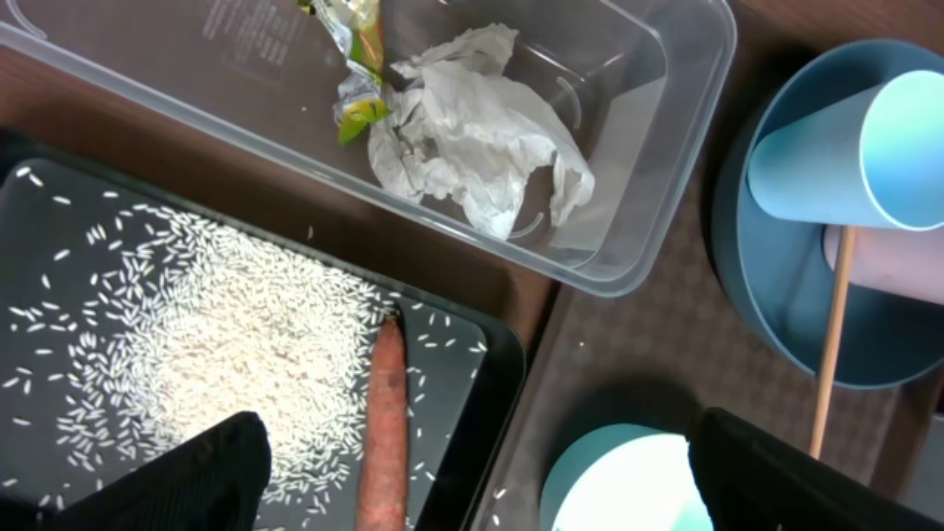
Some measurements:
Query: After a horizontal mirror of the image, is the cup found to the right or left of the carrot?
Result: left
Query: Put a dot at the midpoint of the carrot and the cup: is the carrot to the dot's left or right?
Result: left
